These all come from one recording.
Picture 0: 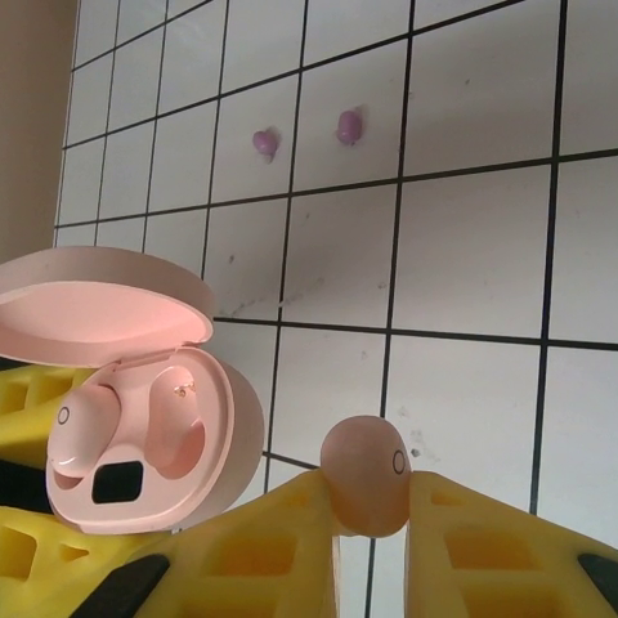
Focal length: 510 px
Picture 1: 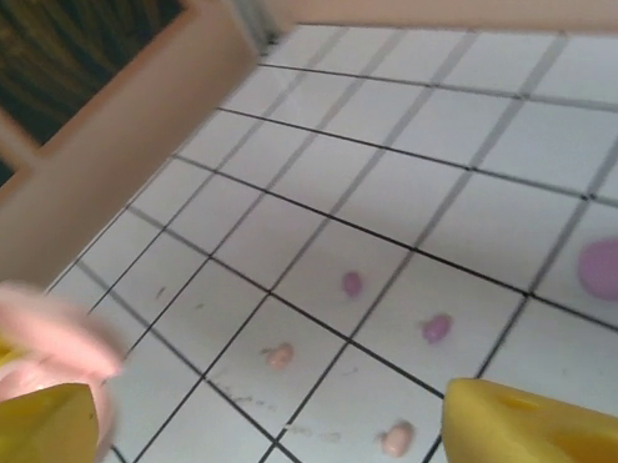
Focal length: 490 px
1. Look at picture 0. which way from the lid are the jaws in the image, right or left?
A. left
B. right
B.
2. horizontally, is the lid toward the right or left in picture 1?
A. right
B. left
B.
